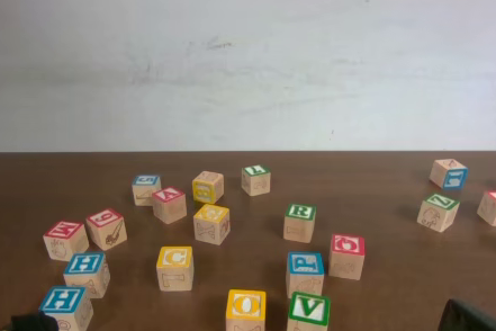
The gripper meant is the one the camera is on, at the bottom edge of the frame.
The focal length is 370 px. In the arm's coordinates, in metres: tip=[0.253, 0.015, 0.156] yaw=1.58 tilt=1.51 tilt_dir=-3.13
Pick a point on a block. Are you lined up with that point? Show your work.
Block: at (170, 204)
Going straight down, the gripper lands: below the image
Gap right in the image: about -0.078 m
Gap up in the image: about 0.306 m
Image right, in the arm's axes = (cos(yaw), sin(yaw)) = (cos(1.58), sin(1.58)) = (-0.009, 1.000)
Image up, in the arm's axes = (-sin(yaw), cos(yaw)) = (-1.000, -0.009)
Move = gap right * image right + gap up * image up = -0.078 * (-0.009, 1.000) + 0.306 * (-1.000, -0.009) = (-0.305, -0.081) m
Goal = tip + move = (0.253, 0.015) + (-0.305, -0.081) = (-0.052, -0.066) m
Length of the move = sqrt((-0.305)^2 + (-0.081)^2) = 0.316 m
Lined up (within 0.02 m)? 0.316 >= 0.02, so no
